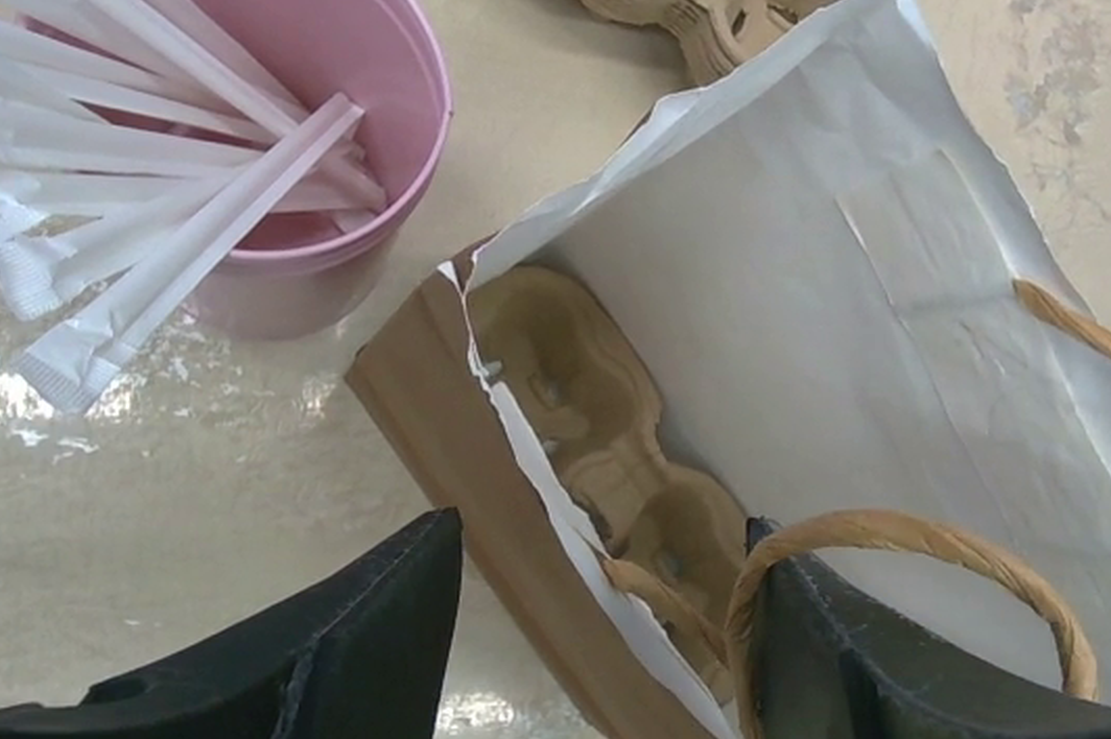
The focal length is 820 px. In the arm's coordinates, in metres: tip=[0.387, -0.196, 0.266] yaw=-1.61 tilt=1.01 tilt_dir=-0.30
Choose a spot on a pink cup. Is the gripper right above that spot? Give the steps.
Pink cup: at (324, 15)
Where the gripper would land: (412, 507)
Error right in the picture ≈ -0.052 m
Error up in the picture ≈ 0.166 m
Picture right, in the arm's axes = (cos(yaw), sin(yaw)) = (cos(-1.61), sin(-1.61)) = (-0.039, -0.999)
Picture up, in the arm's axes = (-sin(yaw), cos(yaw)) = (0.999, -0.039)
Move = error right × picture right + error up × picture up = -0.052 × (-0.039, -0.999) + 0.166 × (0.999, -0.039) = (0.168, 0.045) m
Target = tip + move = (0.387, -0.196) + (0.168, 0.045) = (0.555, -0.151) m
Distance to move = √(0.168² + 0.045²) = 0.174 m
Lined up (within 0.02 m)? 0.174 ≥ 0.02, so no
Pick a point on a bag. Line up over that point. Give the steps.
Bag: at (830, 278)
Where the gripper would land: (412, 507)
Error right in the picture ≈ 0.089 m
Error up in the picture ≈ 0.071 m
Picture right, in the arm's axes = (cos(yaw), sin(yaw)) = (cos(-1.61), sin(-1.61)) = (-0.039, -0.999)
Picture up, in the arm's axes = (-sin(yaw), cos(yaw)) = (0.999, -0.039)
Move = error right × picture right + error up × picture up = 0.089 × (-0.039, -0.999) + 0.071 × (0.999, -0.039) = (0.067, -0.092) m
Target = tip + move = (0.387, -0.196) + (0.067, -0.092) = (0.454, -0.288) m
Distance to move = √(0.067² + (-0.092)²) = 0.114 m
Lined up to begin with (within 0.02 m)? 0.114 ≥ 0.02, so no
